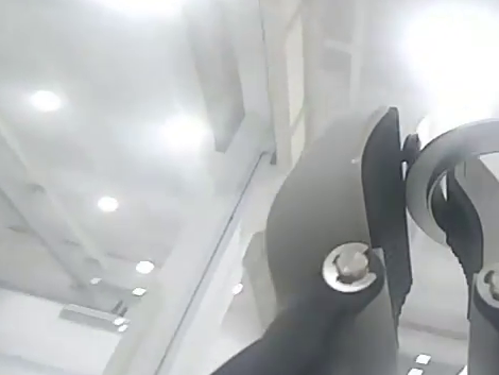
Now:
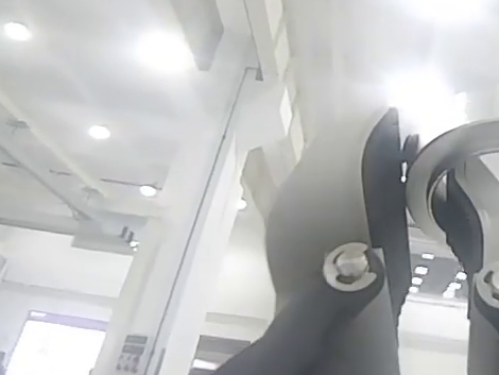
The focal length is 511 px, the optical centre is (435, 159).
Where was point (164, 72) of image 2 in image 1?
[181, 151]
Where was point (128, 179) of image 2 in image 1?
[128, 254]
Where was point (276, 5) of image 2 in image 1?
[297, 95]
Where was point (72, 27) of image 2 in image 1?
[103, 100]
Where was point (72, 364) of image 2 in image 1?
out of view
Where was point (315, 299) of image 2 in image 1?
on the gripper
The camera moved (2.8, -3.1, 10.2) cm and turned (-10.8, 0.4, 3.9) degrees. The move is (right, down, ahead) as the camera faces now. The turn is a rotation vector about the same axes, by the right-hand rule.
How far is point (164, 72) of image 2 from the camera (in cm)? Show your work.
In image 1: (181, 151)
Lens distortion: too large to triangulate
Depth ≈ 605.2 cm
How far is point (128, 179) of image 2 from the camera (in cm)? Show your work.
In image 1: (128, 254)
Lens distortion: too large to triangulate
Depth ≈ 690.9 cm
